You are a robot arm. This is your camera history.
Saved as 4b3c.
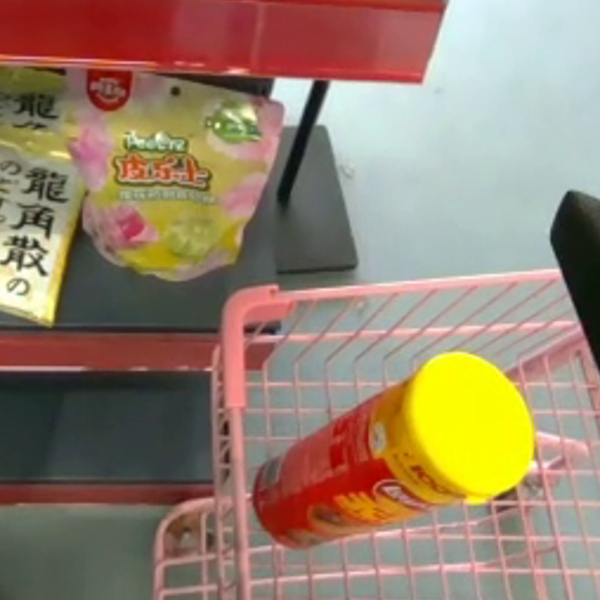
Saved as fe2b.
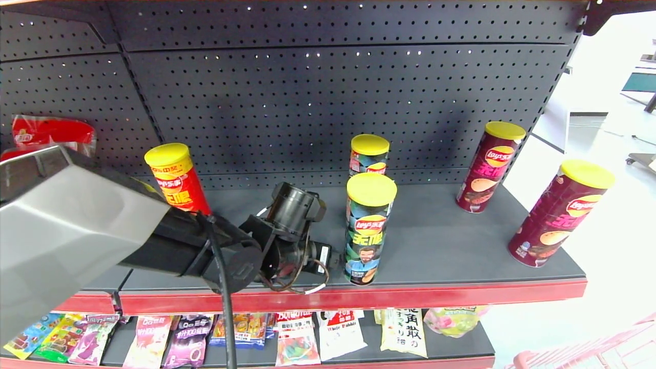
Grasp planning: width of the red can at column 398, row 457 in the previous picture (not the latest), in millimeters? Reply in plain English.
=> Close to 63 mm.
